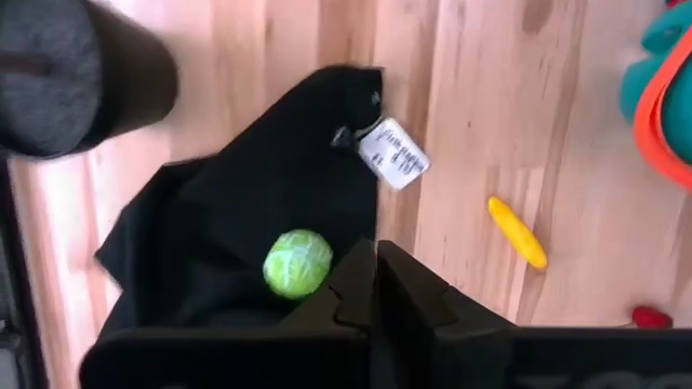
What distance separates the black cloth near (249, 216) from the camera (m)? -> approximately 0.297 metres
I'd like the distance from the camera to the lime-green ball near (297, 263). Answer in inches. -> approximately 10.5 inches
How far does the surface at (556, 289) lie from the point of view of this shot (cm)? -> approximately 27.5 centimetres
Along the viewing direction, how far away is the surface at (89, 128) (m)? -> approximately 0.215 metres
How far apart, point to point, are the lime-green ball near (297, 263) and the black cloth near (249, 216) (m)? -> approximately 0.065 metres
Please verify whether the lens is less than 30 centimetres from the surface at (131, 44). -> yes
